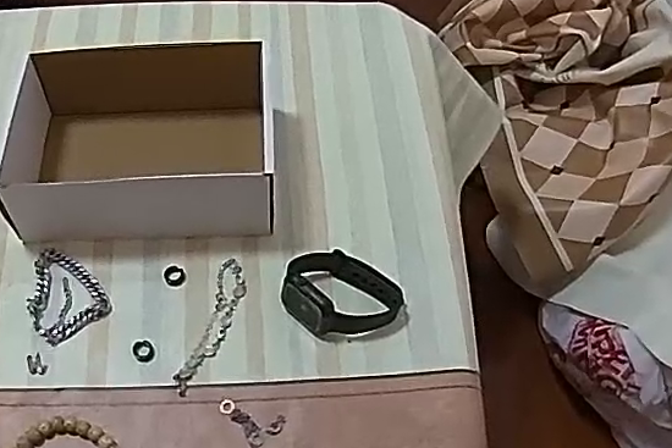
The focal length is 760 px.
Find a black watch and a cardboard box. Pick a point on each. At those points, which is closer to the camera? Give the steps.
Black watch: at (314, 313), depth ≈ 46.3 cm
Cardboard box: at (125, 142), depth ≈ 55.0 cm
Compare the depths: 46.3 < 55.0
Closer: black watch
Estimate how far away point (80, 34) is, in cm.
61.1
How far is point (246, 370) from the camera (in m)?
0.466
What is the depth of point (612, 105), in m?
0.897
